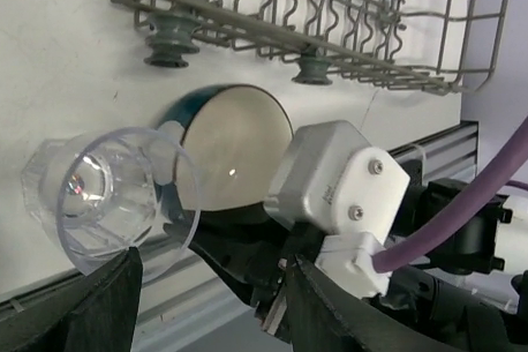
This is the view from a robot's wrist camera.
If this photo were flipped top-to-bottom, on which side of centre would the dish rack at <378, 7> be: left or right? -> right
Taking min over x of the image's centre point and the dish rack at <378, 7>, which would be picked, the object or the centre? -> the centre
